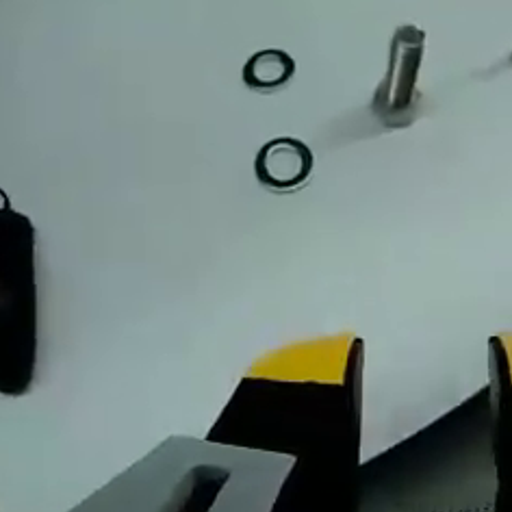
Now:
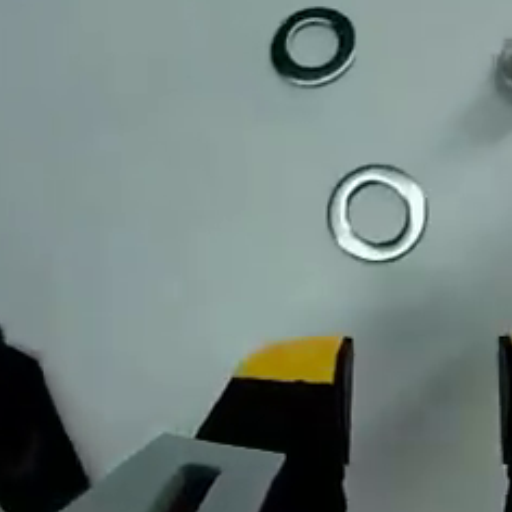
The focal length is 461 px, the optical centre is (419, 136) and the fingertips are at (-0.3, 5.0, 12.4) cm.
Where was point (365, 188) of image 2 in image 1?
[279, 151]
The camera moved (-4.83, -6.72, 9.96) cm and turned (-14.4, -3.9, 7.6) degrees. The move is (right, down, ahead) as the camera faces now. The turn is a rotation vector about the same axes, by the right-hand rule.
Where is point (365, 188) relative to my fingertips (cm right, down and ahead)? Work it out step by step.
In image 1: (279, 151)
Lens distortion: small
Corrected for the turn = (279, 151) rotated by (14.4, 3.9, -7.6) degrees = (306, 51)
Shift in y = 51 - 188 = -137 px
Pixels from centre = 51 - 136 = -85 px
Depth = (focal length * move down - pixels from centre * move ahead) / shift = (461 * (-6.72) - (-85) * 9.96) / (-137) = (-3097.92 - (-846.6)) / (-137) = -2251.32 / (-137) = 16.4 cm
Right of the camera = (x - centre x) * depth / focal length = (365 - 419) * 16.4 / 461 = -1.9 cm
Down from the camera = (y - centre y) * depth / focal length = (188 - 136) * 16.4 / 461 = 1.8 cm
Offset = (right, down, depth) - fingertips = (-1.9, 1.8, 16.4) - (-0.3, 5.0, 12.4) = (-1.6, -3.2, 4.0) cm
If I closed now, would that point be between the fingertips? no
